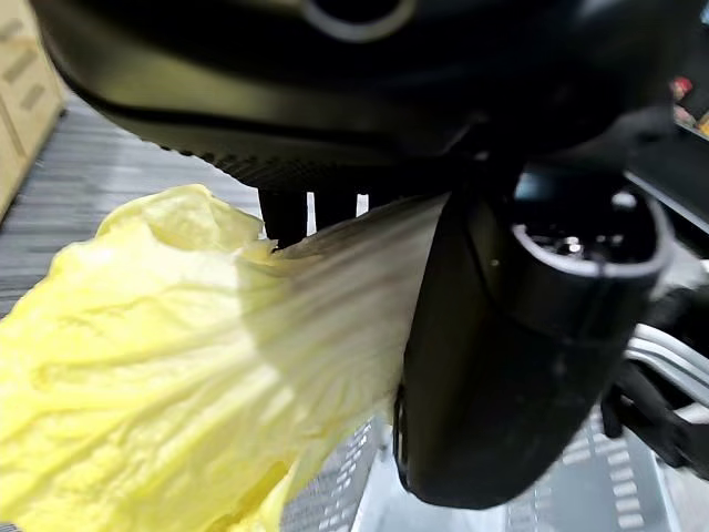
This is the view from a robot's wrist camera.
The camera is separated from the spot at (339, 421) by 0.082 metres.
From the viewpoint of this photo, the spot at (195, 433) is 0.088 metres away.
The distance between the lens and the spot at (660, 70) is 0.044 metres.
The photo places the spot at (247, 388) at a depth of 0.086 metres.
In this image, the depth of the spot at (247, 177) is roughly 0.075 metres.
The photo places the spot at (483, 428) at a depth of 0.063 metres.
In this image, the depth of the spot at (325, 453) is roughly 0.088 metres.
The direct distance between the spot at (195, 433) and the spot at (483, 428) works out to 0.072 metres.
